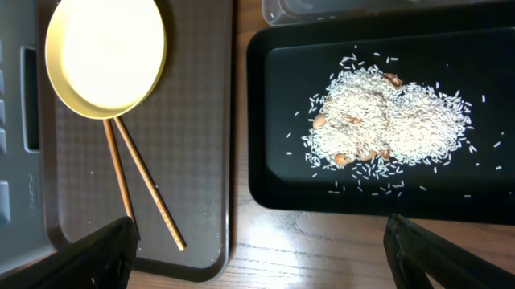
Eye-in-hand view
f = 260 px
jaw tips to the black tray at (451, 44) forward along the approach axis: 0.199 meters.
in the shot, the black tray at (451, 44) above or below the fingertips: Above.
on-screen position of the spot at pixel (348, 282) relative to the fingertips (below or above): Below.
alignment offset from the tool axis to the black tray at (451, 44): 0.191 meters right, 0.054 meters up.
